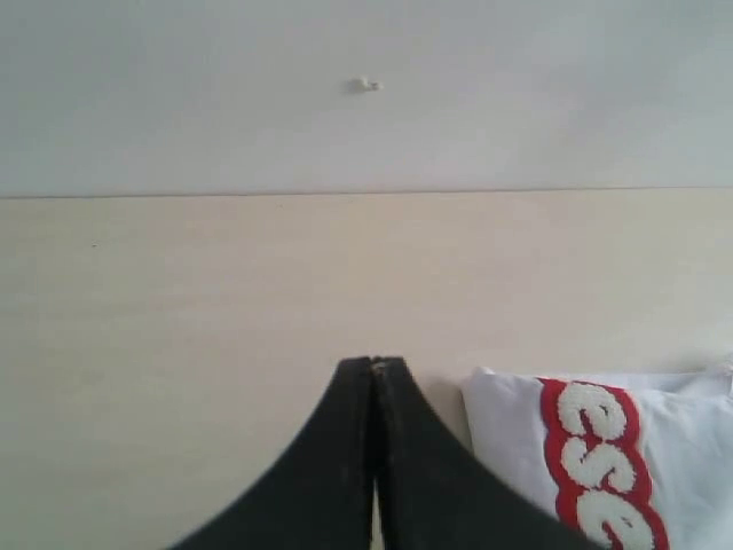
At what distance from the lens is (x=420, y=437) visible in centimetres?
8.4

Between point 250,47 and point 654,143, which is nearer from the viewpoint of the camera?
point 250,47

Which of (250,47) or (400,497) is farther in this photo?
(250,47)

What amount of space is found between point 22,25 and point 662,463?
1.540 feet

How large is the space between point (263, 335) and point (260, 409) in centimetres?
5.5

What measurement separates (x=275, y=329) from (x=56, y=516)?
0.17 metres

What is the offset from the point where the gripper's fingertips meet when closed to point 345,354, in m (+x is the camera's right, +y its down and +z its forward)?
(-0.016, 0.047, 0.302)

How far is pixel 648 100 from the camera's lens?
1.588 ft

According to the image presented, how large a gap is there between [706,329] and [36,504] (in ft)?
1.79

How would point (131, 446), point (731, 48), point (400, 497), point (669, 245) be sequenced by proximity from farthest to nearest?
point (669, 245), point (731, 48), point (131, 446), point (400, 497)

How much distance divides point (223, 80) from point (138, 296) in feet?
0.54

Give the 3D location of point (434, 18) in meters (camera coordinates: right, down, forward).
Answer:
(0.045, -0.147, 0.363)

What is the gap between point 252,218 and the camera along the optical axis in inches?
18.45

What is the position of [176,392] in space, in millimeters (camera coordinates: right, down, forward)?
(-124, 95, 376)

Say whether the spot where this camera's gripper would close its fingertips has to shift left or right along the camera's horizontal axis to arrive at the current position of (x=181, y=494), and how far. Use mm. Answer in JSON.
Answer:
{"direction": "left", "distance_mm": 112}

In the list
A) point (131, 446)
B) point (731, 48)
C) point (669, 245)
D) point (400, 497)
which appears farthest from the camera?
point (669, 245)

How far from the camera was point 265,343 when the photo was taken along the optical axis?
0.41 meters

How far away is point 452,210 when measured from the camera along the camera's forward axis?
0.53 metres

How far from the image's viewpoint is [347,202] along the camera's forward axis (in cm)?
50.4

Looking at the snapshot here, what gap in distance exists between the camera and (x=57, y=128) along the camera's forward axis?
379 mm

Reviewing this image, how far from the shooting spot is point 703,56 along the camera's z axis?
450mm

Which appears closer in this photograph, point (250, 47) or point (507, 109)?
point (250, 47)

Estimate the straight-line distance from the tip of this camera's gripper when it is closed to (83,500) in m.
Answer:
0.29

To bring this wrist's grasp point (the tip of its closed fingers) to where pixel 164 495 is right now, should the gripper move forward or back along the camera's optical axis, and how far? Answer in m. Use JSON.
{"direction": "forward", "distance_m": 0.222}

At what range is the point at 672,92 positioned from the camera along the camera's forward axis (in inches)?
18.95

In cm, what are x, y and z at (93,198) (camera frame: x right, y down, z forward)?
(-21.1, -3.9, 44.2)

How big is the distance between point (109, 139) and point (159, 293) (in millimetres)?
114
